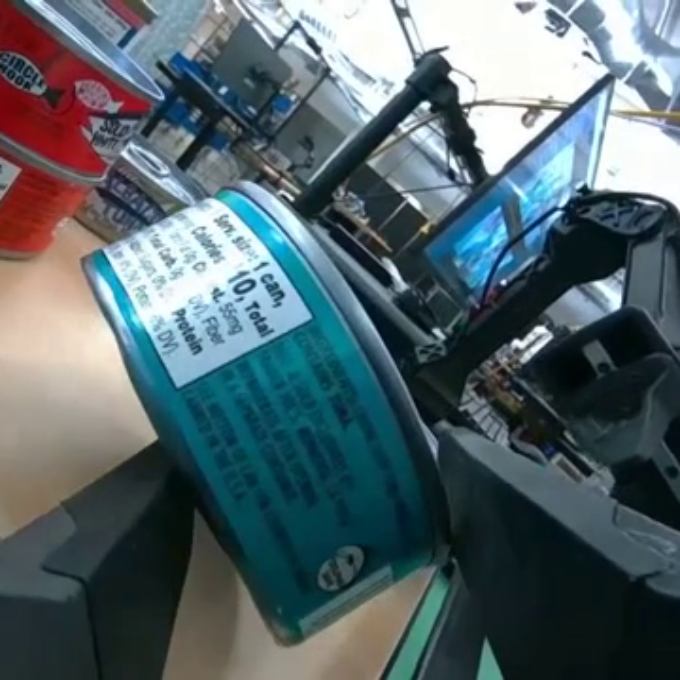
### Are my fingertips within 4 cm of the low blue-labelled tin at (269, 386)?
Yes

